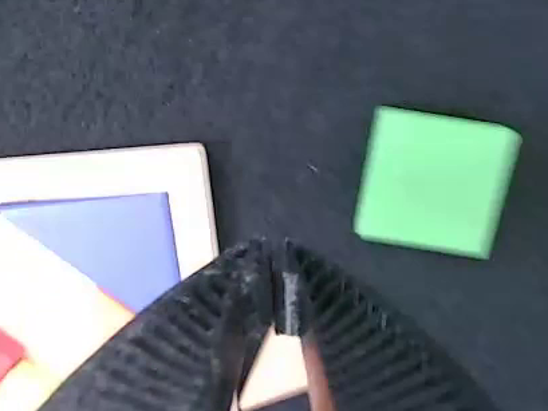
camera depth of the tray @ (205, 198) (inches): 6.8
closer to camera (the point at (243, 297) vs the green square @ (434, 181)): point at (243, 297)
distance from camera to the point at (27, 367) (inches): 7.5
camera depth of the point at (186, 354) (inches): 3.8
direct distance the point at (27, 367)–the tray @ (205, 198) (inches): 3.0
